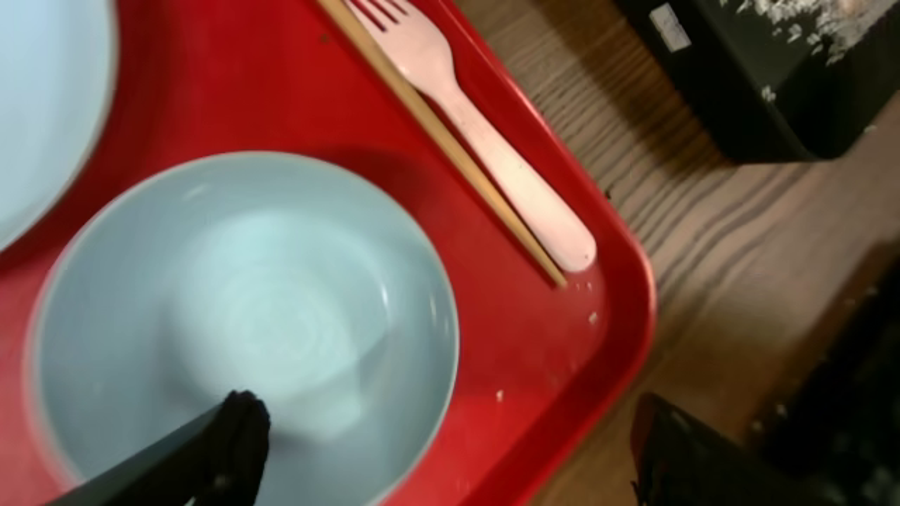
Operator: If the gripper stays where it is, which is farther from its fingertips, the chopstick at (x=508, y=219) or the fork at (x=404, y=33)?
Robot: fork
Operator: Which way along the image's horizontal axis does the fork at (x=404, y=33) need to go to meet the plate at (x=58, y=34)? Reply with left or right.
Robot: left
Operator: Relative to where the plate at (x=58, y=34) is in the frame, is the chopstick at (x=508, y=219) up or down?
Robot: down
